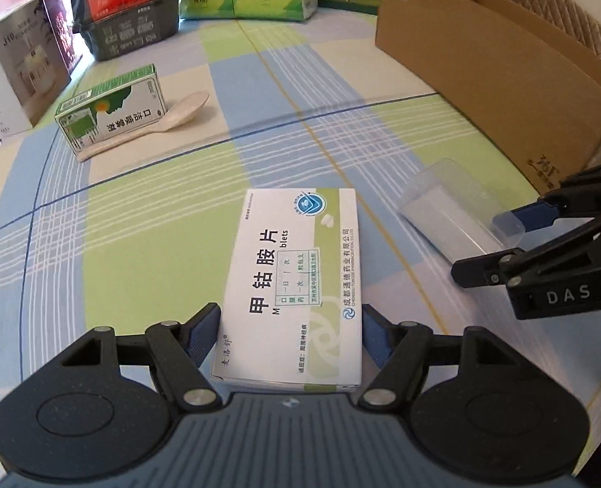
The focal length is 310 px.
**Which is further off, the spot at (523, 326) or the spot at (412, 141)?**
the spot at (412, 141)

**What distance separates the spot at (86, 92) from the camera?**
22.6 cm

**I'm trying to figure out if the spot at (366, 34) or the spot at (120, 186) is closer to the camera. Which?**
the spot at (120, 186)

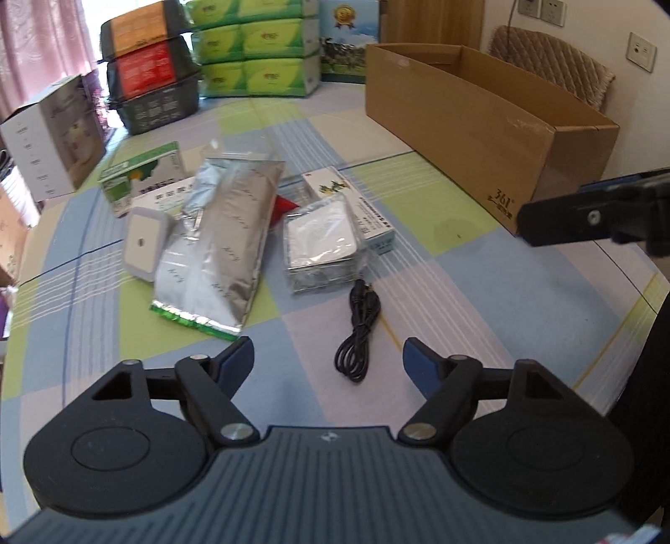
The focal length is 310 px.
**Which is further off, the spot at (396, 322) or the spot at (244, 107)?**
the spot at (244, 107)

**What distance separates the spot at (479, 277) from the camera?**
26.0 cm

**I'm trying to figure out if the spot at (250, 282) or the spot at (528, 442) is closer to the camera. Which?**
the spot at (528, 442)

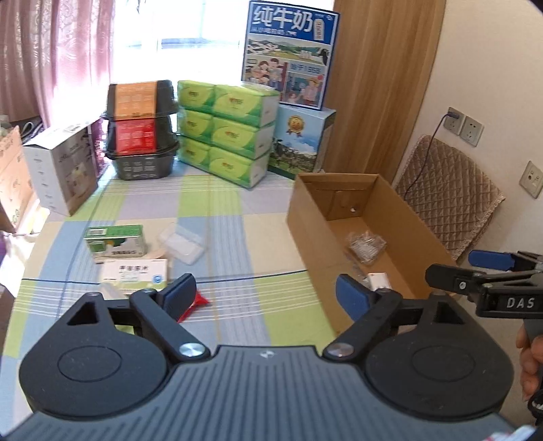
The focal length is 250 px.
**Which is further off, the spot at (278, 140) or the spot at (422, 85)?**
the spot at (422, 85)

**What distance separates the spot at (391, 282) from the camera?**
47.0 cm

**I'm trying to figure out if the spot at (148, 307) or the spot at (436, 157) is closer to the camera. Which?**
the spot at (148, 307)

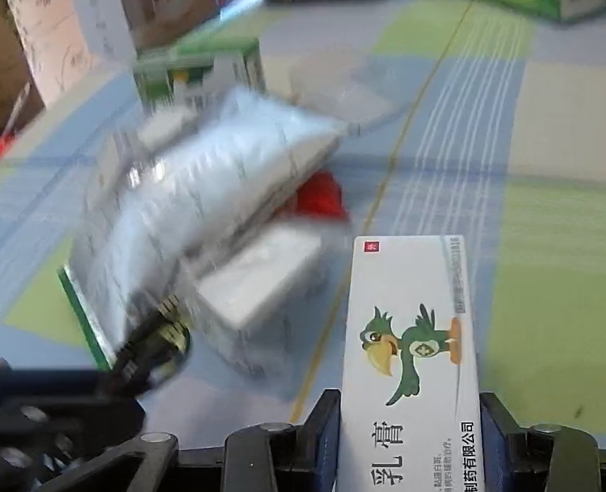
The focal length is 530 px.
**Which is further off, the spot at (65, 415) or the spot at (152, 489)?**
the spot at (65, 415)

**What distance separates the spot at (98, 273) from the camera?**
29.0 cm

**I'm trying to figure out if the spot at (570, 259) or the spot at (212, 35) is closer to the camera. Which?**
the spot at (570, 259)

